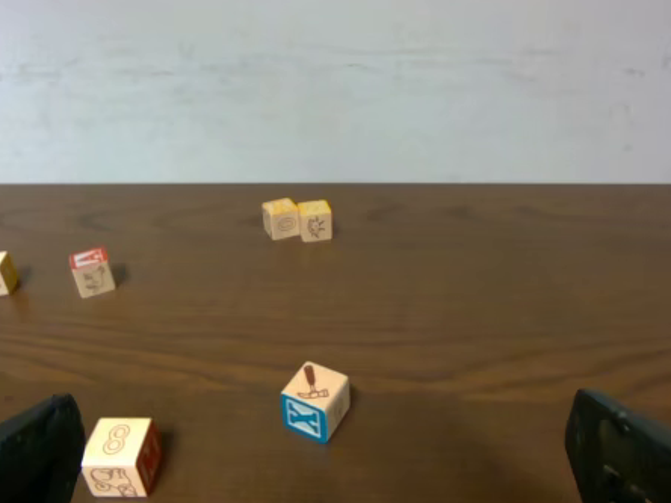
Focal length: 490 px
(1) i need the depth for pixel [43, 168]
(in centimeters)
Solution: Around 61.3 centimeters
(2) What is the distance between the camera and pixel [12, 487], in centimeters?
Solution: Around 7.3 centimeters
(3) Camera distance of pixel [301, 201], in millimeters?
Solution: Around 565 millimeters
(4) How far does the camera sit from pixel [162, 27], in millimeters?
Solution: Around 518 millimeters
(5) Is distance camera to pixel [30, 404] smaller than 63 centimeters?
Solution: Yes
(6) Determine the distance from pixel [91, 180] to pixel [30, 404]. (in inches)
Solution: Around 14.9 inches
